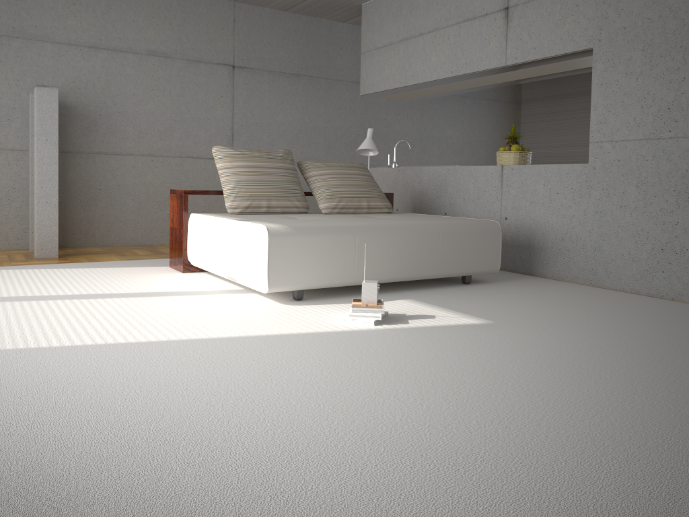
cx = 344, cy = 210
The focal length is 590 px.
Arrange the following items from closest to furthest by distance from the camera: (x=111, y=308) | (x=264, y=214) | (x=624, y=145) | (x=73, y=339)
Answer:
(x=73, y=339) → (x=111, y=308) → (x=624, y=145) → (x=264, y=214)

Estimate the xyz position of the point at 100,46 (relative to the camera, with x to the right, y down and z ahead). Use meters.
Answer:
(-2.83, -1.91, 6.91)

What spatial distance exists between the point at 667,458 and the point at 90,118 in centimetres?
669

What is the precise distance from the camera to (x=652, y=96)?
447 cm

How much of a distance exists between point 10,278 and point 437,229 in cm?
336

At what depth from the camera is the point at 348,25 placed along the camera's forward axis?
8.70 metres

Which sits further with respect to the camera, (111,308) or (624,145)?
(624,145)

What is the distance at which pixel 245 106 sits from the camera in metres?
7.91

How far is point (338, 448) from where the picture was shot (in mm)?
1787

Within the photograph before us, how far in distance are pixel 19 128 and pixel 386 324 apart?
5.16 metres

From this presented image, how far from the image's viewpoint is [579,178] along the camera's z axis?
5011mm

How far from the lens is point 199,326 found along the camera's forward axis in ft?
10.7

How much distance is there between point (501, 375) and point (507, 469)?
2.82ft

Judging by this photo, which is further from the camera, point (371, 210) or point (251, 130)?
point (251, 130)

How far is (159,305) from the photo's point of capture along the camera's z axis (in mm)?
3788

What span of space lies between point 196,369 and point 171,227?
308 centimetres

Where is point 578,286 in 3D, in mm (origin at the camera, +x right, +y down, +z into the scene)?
(1925, 620, 4883)

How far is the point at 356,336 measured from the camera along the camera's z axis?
123 inches

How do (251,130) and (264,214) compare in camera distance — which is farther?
(251,130)

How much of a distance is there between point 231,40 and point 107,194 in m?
2.52

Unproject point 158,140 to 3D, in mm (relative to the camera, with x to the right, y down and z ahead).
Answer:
(-2290, -868, 7320)

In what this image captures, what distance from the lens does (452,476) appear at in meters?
1.63

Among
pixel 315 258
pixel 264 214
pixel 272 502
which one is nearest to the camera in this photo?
pixel 272 502
